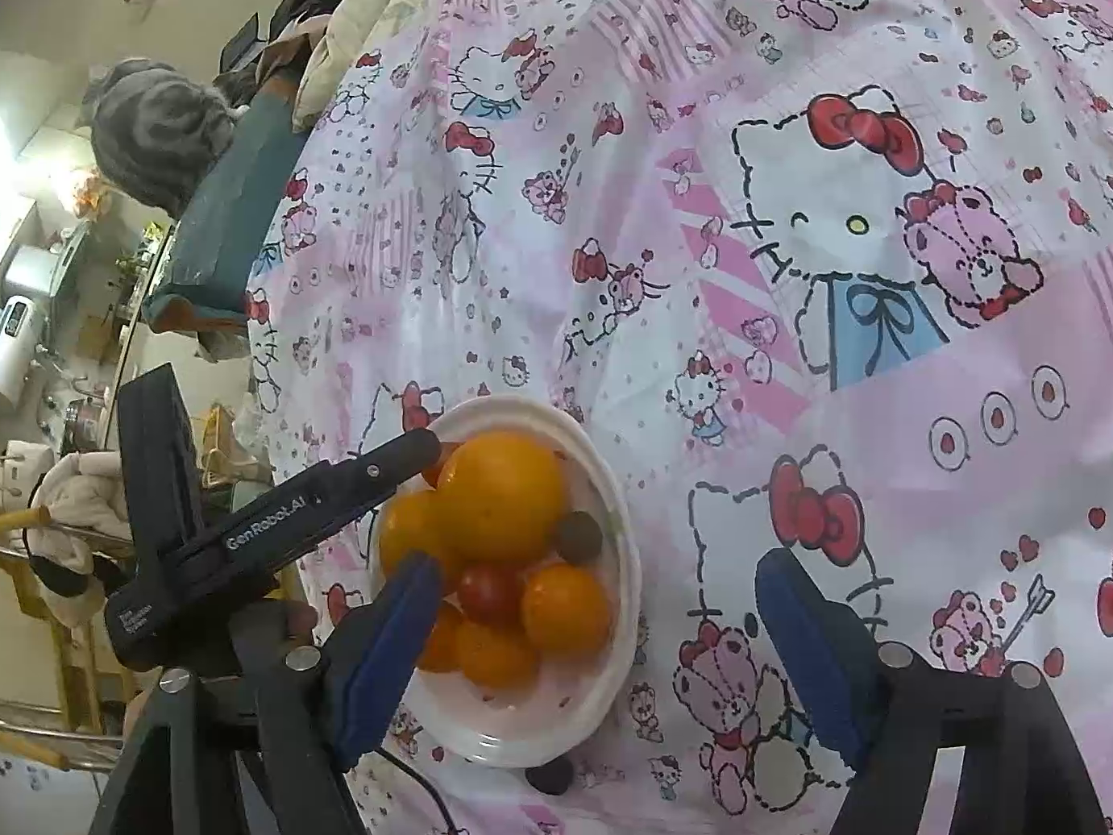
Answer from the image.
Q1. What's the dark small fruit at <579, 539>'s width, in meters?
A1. About 0.02 m across.

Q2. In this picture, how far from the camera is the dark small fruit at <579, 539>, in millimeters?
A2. Close to 219 mm.

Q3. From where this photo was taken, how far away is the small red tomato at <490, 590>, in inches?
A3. Estimated at 8 in.

